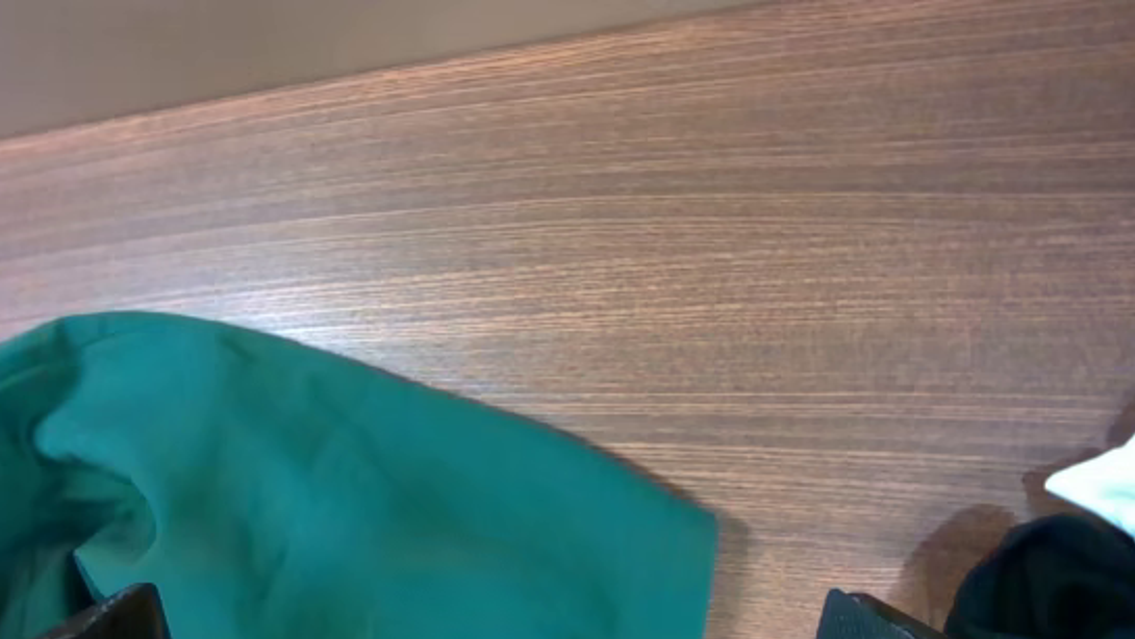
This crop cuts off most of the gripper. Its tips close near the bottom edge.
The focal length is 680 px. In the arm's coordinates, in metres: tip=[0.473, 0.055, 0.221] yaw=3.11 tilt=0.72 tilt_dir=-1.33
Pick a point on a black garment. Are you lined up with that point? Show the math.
Black garment: at (1067, 604)
Where the gripper would land, going straight down: (622, 574)
Gap right in the image ≈ 0.155 m
Gap up in the image ≈ -0.008 m
Image right, in the arm's axes = (cos(yaw), sin(yaw)) = (cos(3.11), sin(3.11)) = (-1.000, 0.032)
Image up, in the arm's axes = (-sin(yaw), cos(yaw)) = (-0.032, -1.000)
Move = gap right × image right + gap up × image up = 0.155 × (-1.000, 0.032) + (-0.008) × (-0.032, -1.000) = (-0.155, 0.013) m
New position = tip + move = (0.473, 0.055) + (-0.155, 0.013) = (0.318, 0.068) m
Distance to move = √((-0.155)² + 0.013²) = 0.156 m
Lined up (within 0.02 m)? 0.156 ≥ 0.02, so no
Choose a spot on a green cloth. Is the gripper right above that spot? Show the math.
Green cloth: at (427, 575)
Where the gripper would land, going straight down: (622, 574)
Gap right in the image ≈ -0.093 m
Gap up in the image ≈ -0.002 m
Image right, in the arm's axes = (cos(yaw), sin(yaw)) = (cos(3.11), sin(3.11)) = (-1.000, 0.032)
Image up, in the arm's axes = (-sin(yaw), cos(yaw)) = (-0.032, -1.000)
Move = gap right × image right + gap up × image up = -0.093 × (-1.000, 0.032) + (-0.002) × (-0.032, -1.000) = (0.093, -0.001) m
New position = tip + move = (0.473, 0.055) + (0.093, -0.001) = (0.566, 0.054) m
Distance to move = √(0.093² + (-0.001)²) = 0.093 m
Lined up (within 0.02 m)? 0.093 ≥ 0.02, so no
